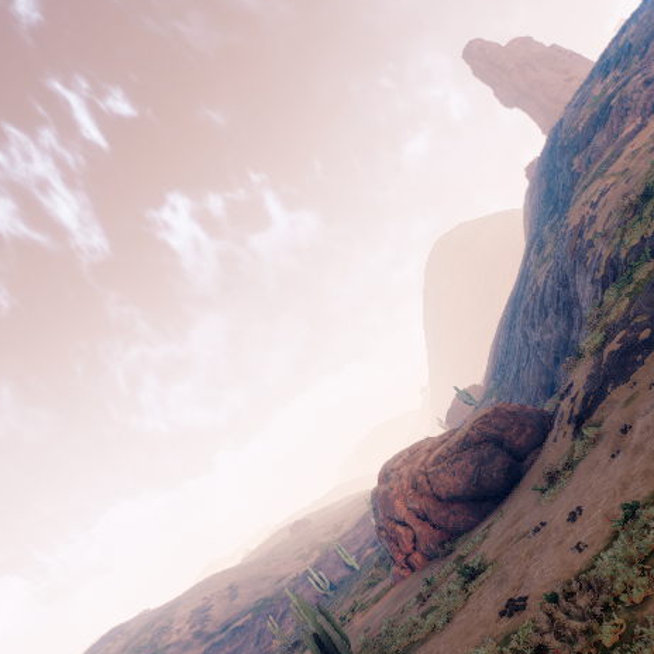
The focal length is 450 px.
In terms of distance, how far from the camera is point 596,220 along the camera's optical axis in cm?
3011

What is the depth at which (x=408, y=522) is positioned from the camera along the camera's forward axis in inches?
853

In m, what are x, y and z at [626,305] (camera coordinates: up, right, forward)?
(0.75, 11.67, 17.99)

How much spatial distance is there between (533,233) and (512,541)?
5950 cm

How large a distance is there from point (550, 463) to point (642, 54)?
161 ft

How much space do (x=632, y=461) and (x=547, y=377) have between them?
31.4 m

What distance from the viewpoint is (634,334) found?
54.0ft

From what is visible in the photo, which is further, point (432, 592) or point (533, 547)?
point (432, 592)

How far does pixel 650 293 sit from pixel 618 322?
55.7 inches

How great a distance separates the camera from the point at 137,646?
202ft

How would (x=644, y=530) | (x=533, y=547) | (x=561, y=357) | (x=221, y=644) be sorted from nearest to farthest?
(x=644, y=530) < (x=533, y=547) < (x=561, y=357) < (x=221, y=644)

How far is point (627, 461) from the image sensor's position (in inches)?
440

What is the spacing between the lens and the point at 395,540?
889 inches

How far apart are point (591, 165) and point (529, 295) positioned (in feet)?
43.9

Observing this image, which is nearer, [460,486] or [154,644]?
[460,486]

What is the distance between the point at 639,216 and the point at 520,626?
2031 cm

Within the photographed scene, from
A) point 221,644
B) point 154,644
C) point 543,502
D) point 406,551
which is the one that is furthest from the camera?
point 154,644

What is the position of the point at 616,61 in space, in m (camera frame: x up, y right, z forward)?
(29.39, 32.41, 54.02)

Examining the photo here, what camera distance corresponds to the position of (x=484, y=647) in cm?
826

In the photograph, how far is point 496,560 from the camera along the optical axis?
12.6 m

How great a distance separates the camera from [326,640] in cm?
1321

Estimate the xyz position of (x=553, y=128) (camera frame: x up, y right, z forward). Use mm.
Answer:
(26718, 30951, 65086)

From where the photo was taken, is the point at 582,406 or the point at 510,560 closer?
the point at 510,560
